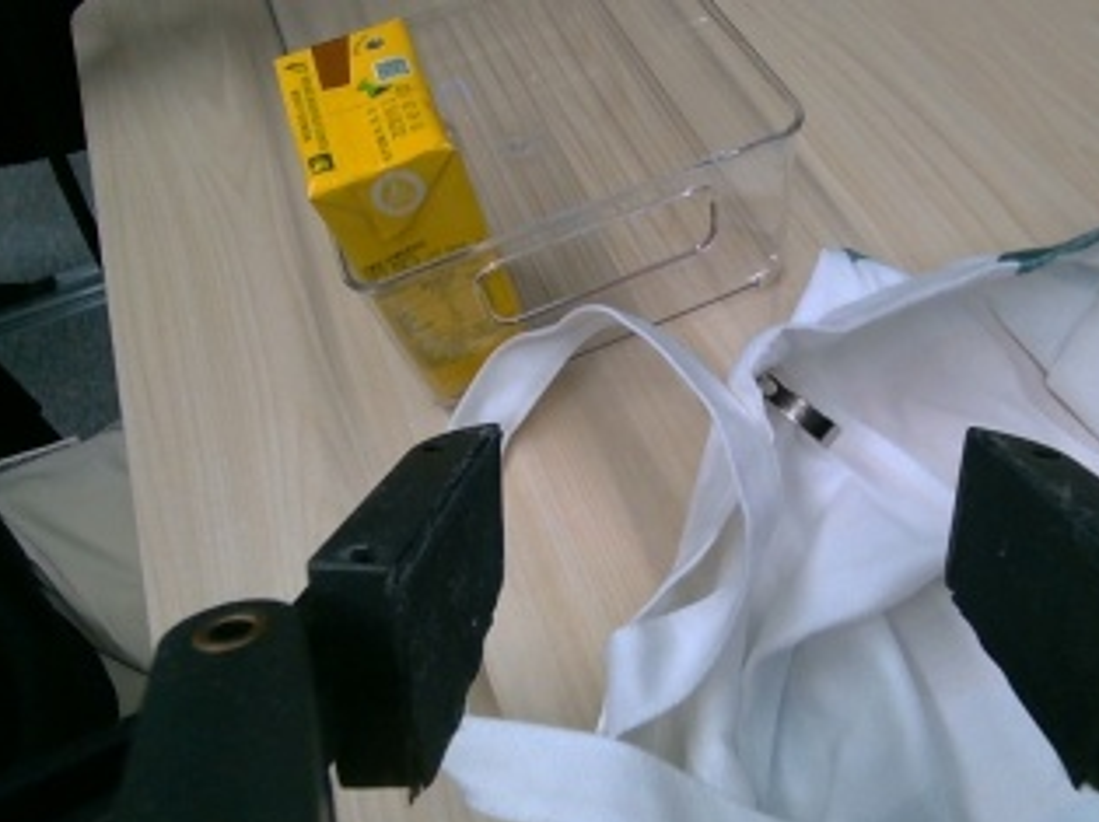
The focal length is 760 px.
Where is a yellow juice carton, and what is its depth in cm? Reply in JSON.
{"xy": [393, 201], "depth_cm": 20.8}
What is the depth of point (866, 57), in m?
0.38
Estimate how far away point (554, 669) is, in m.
0.24
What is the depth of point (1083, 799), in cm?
21.3
